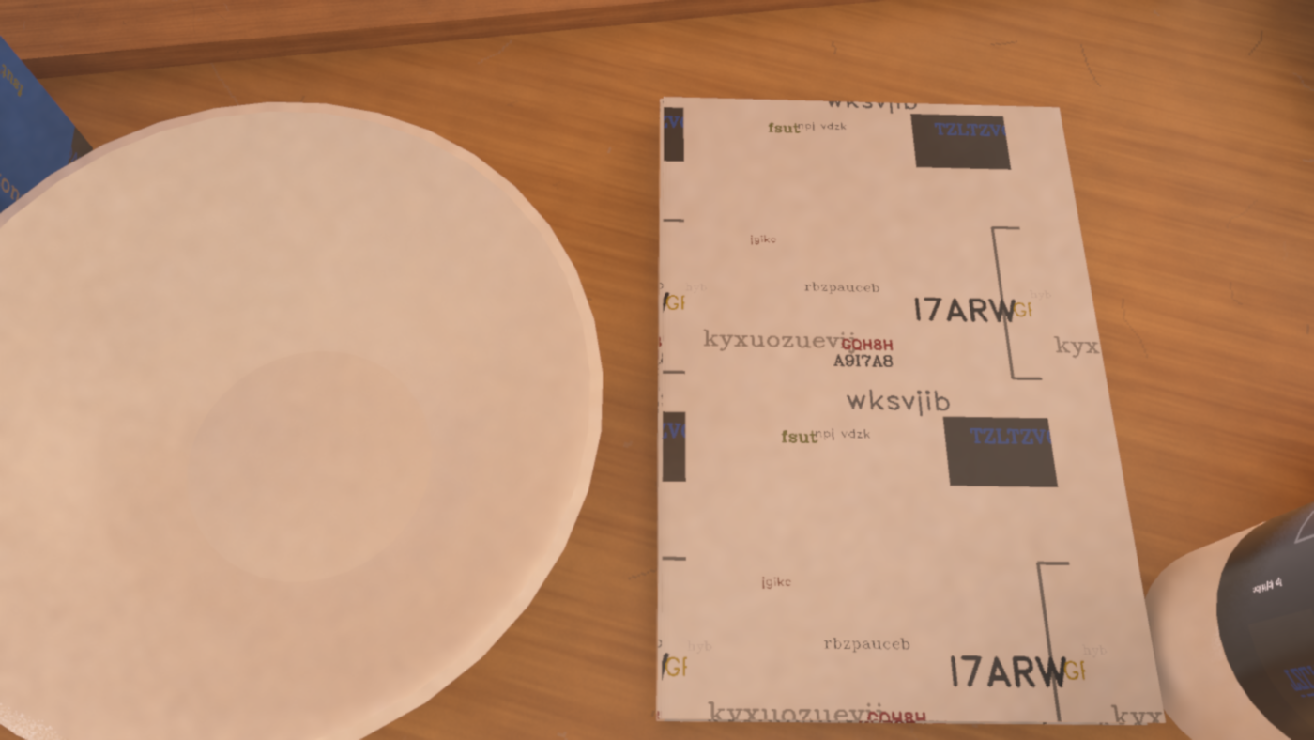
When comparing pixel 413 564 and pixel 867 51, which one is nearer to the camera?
pixel 413 564

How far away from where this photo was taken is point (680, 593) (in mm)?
273

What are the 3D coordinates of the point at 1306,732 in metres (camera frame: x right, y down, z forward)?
(0.145, 0.081, 0.229)

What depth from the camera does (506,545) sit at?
262mm

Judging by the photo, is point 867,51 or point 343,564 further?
point 867,51

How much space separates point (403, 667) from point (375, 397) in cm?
8.5

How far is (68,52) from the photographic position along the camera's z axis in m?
0.333

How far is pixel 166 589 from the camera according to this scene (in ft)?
0.887

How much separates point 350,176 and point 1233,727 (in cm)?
27.1

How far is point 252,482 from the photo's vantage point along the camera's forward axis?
0.287 m

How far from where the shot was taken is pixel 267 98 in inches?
13.41

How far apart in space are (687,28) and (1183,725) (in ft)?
0.868

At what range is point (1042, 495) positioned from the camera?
28.7cm

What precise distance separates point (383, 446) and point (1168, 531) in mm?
227

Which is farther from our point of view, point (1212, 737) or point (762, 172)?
point (762, 172)

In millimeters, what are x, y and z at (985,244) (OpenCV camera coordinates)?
(102, -39, 317)

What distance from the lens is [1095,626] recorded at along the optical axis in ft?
0.897
